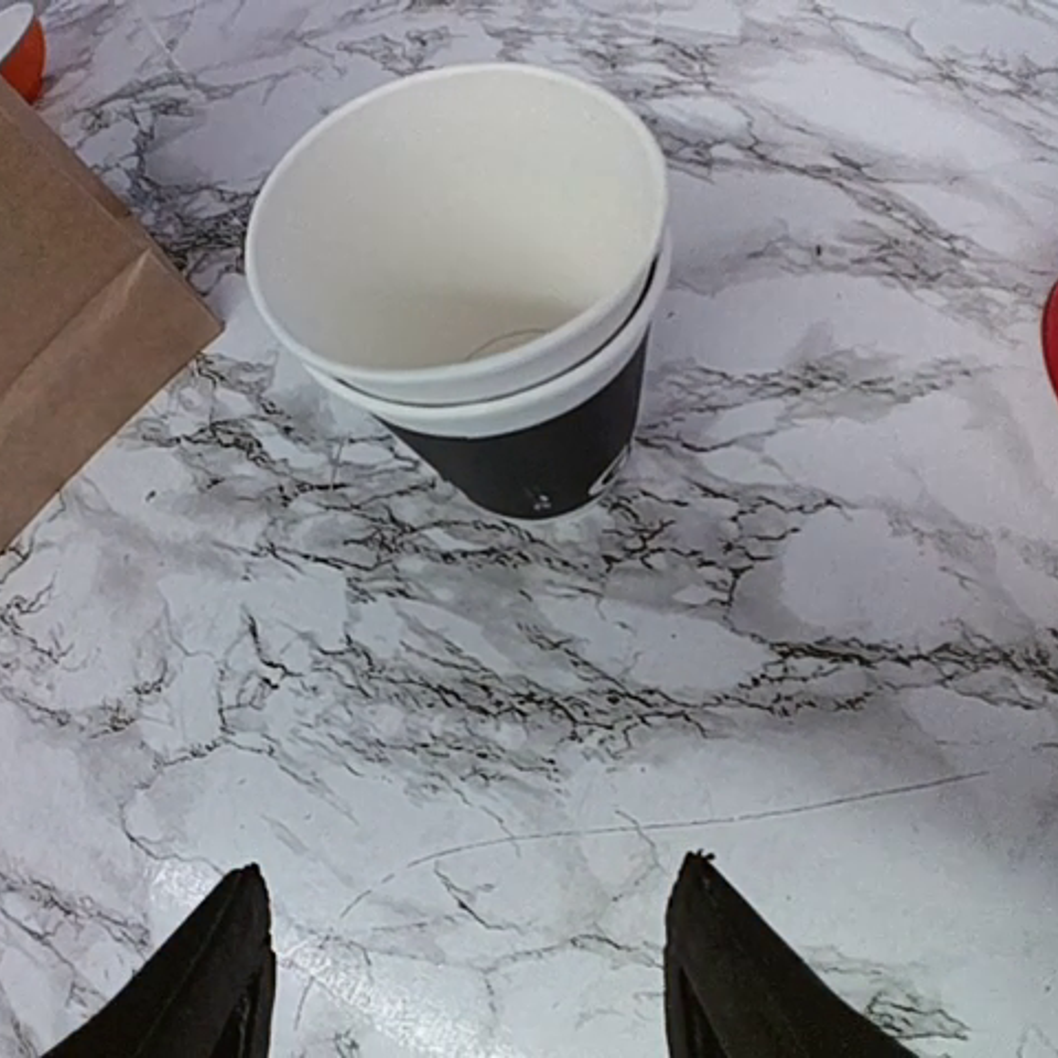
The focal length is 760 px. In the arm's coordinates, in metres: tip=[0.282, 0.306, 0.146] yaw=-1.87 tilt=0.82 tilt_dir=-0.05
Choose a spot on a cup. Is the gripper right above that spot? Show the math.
Cup: at (450, 243)
Going straight down, the gripper lands at: (578, 834)
Gap right in the image ≈ -0.016 m
Gap up in the image ≈ 0.153 m
Image right, in the arm's axes = (cos(yaw), sin(yaw)) = (cos(-1.87), sin(-1.87)) = (-0.295, -0.956)
Image up, in the arm's axes = (-sin(yaw), cos(yaw)) = (0.956, -0.295)
Move = gap right * image right + gap up * image up = -0.016 * (-0.295, -0.956) + 0.153 * (0.956, -0.295) = (0.151, -0.030) m
Target = tip + move = (0.282, 0.306) + (0.151, -0.030) = (0.433, 0.276) m
Distance to move = sqrt(0.151^2 + (-0.030)^2) = 0.154 m
Lined up (within 0.02 m)? 0.154 >= 0.02, so no
